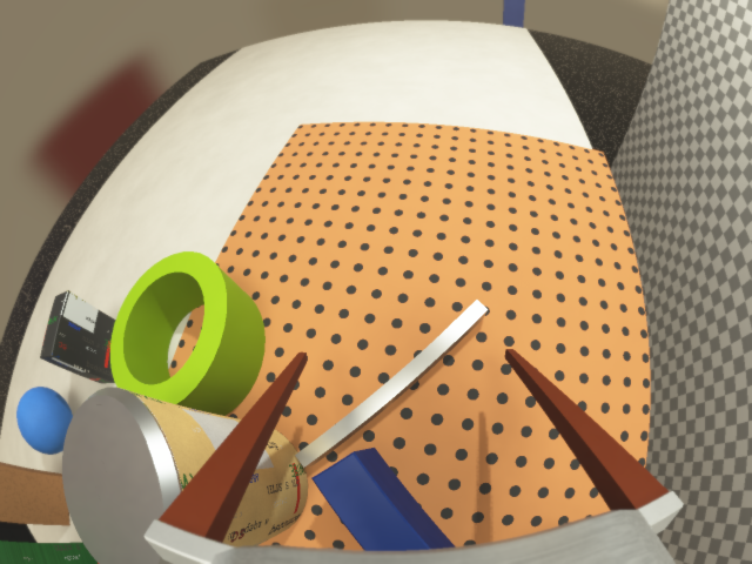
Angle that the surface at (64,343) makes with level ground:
90 degrees
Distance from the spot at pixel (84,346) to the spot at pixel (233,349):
162 millimeters
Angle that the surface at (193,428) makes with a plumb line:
0 degrees
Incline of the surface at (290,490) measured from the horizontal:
90 degrees
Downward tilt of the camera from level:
60 degrees
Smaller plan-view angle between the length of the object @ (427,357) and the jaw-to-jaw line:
40 degrees
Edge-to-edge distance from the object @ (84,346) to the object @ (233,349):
56 millimeters
